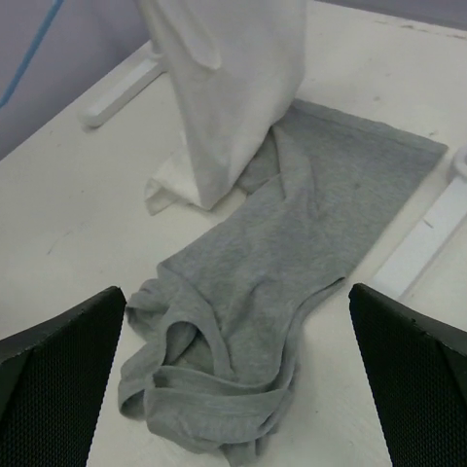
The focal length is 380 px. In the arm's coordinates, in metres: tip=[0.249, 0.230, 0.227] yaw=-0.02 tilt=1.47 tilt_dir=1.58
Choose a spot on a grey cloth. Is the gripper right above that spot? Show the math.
Grey cloth: pixel (331, 175)
Going straight down, the gripper lands at: (310, 397)
Error right in the image ≈ 0.047 m
Error up in the image ≈ 0.236 m
Image right, in the arm's axes = (cos(yaw), sin(yaw)) = (cos(-0.02), sin(-0.02)) = (1.000, -0.020)
Image up, in the arm's axes = (-sin(yaw), cos(yaw)) = (0.020, 1.000)
Move = error right · image right + error up · image up = 0.047 · (1.000, -0.020) + 0.236 · (0.020, 1.000) = (0.052, 0.235) m
Target = tip + move = (0.249, 0.230) + (0.052, 0.235) = (0.301, 0.465) m
Length of the move = √(0.052² + 0.235²) = 0.241 m
Lined up (within 0.02 m)? 0.241 ≥ 0.02, so no
